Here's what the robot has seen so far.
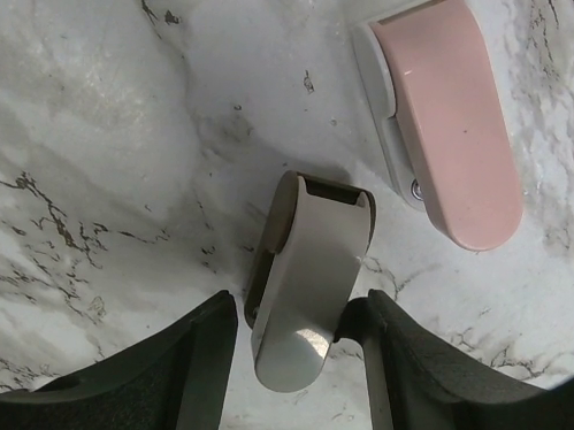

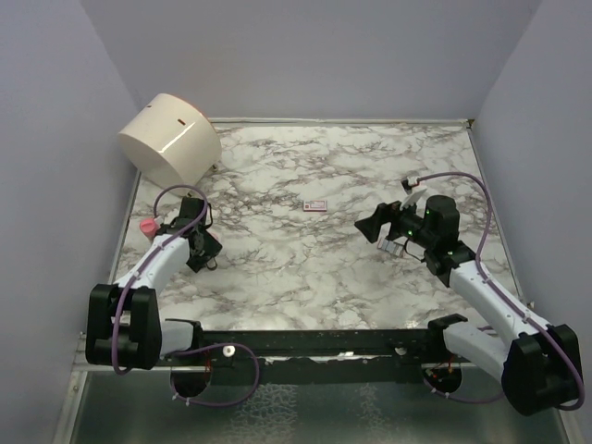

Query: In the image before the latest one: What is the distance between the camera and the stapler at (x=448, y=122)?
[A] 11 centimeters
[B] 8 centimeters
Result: A
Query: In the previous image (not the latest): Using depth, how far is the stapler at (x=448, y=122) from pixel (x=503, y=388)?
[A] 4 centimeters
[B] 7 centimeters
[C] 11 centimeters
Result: B
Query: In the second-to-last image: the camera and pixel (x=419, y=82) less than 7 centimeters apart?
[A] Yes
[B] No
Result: B
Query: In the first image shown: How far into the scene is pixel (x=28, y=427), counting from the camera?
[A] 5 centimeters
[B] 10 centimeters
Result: A
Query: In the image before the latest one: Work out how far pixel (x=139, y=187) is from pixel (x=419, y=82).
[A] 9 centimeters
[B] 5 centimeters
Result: A
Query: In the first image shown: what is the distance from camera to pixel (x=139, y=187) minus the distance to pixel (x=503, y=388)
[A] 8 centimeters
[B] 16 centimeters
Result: A
